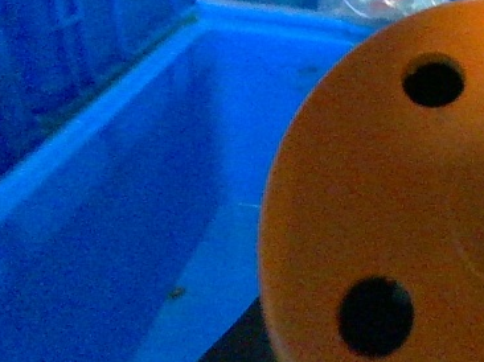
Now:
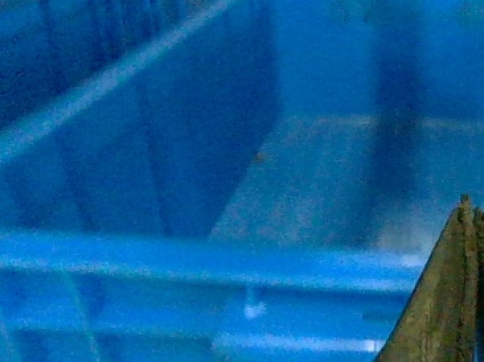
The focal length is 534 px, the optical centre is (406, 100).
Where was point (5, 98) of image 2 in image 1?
out of view
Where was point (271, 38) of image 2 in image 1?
[210, 108]
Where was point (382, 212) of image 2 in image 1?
out of view
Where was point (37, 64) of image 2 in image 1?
out of view
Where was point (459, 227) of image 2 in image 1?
on the gripper
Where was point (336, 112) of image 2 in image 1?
hidden
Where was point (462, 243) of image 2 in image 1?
on the gripper
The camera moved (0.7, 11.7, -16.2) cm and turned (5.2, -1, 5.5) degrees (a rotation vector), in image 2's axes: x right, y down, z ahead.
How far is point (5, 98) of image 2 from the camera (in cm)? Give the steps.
In image 1: out of view, so can't triangulate
Estimated depth ≈ 40.9 cm
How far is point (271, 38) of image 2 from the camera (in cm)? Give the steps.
In image 1: (210, 108)
Lens distortion: small
Without the rotation = (210, 108) rotated by (-5.2, 1, -5.5) degrees = (223, 175)
Disparity in y = 175 - 38 = 137 px
Pixels from centre = 175 - 100 = 75 px
Depth = (focal length · move down - pixels from centre · move ahead) / disparity = (534 · 11.7 - 75 · (-16.2)) / 137 = (6247.8 - (-1215)) / 137 = 7462.8 / 137 = 54.5 cm
